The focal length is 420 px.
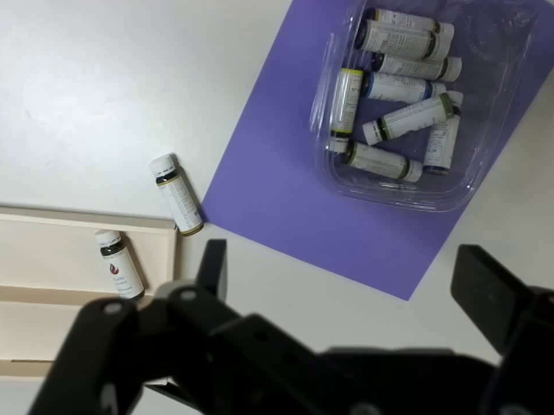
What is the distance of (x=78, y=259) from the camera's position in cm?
42.6

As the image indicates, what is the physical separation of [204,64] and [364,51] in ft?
0.468

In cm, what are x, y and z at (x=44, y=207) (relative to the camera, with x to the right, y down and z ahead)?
(-22.8, 0.0, 40.7)

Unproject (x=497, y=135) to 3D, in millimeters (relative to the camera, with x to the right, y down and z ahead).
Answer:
(225, -73, 441)

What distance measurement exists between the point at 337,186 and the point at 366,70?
116 millimetres

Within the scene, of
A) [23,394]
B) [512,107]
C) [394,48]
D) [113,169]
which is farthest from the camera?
[23,394]

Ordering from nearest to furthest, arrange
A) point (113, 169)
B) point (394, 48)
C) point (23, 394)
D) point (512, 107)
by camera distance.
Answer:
point (394, 48), point (113, 169), point (512, 107), point (23, 394)

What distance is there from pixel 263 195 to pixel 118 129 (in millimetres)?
152

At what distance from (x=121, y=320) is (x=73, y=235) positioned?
1.172 feet

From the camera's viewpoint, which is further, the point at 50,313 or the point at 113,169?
the point at 50,313

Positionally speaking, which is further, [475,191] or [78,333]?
[475,191]

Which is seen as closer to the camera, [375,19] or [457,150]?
[375,19]

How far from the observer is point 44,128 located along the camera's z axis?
38.6 centimetres

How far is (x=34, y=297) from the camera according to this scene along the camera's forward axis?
0.417 metres

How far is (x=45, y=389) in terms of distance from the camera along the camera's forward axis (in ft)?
0.263

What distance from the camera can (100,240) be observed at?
39.9 cm

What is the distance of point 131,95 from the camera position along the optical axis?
0.386 metres

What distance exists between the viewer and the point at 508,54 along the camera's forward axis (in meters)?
0.416

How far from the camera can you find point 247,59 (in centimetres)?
38.9

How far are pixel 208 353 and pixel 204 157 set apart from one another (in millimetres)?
330

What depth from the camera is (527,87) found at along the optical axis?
0.430 m

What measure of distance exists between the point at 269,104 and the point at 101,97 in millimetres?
155

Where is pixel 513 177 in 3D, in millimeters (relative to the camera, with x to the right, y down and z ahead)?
(251, -32, 459)
